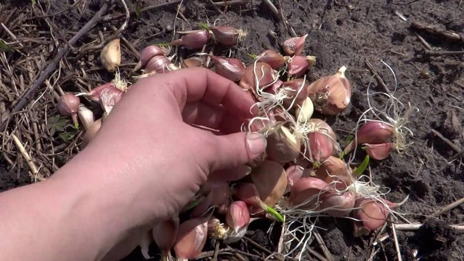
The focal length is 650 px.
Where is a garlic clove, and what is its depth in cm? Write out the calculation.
Position in the image: (371, 134)
Edge pixels: (343, 149), (391, 126)
Size in pixels = √((391 - 343)² + (149 - 126)²) = 53 px
Physical size ≈ 3.4 cm
Depth = focal length × physical size / size in pixels = 650 × 3.4 / 53 = 41.7 cm
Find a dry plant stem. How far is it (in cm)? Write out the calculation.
Position in the image: (27, 158)
Edge pixels: (12, 134), (40, 180)
Size in pixels = √((40 - 12)² + (180 - 134)²) = 54 px
Physical size ≈ 3.5 cm
Depth = focal length × physical size / size in pixels = 650 × 3.5 / 54 = 42.1 cm
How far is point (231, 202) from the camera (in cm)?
40.0
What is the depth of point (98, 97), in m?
0.43
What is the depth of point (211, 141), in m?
0.35
